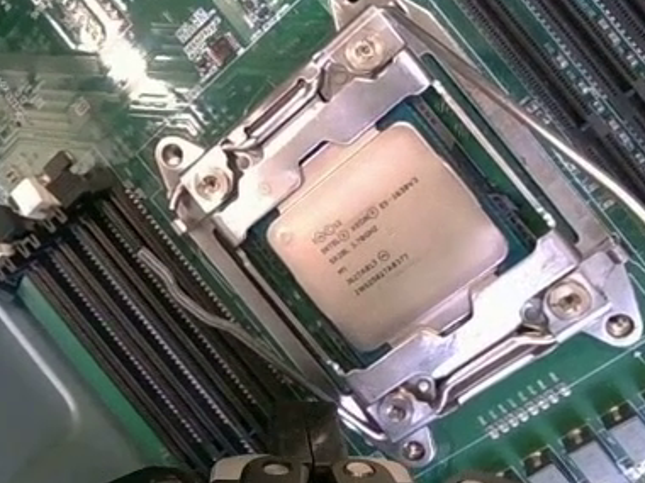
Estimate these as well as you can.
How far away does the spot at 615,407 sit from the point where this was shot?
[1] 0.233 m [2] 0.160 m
2
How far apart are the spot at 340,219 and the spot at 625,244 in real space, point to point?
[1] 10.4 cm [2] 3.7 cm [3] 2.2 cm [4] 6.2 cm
4
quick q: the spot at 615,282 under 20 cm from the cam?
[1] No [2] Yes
2
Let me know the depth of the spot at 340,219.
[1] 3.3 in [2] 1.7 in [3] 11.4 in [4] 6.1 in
4
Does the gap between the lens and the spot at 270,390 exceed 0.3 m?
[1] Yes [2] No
2
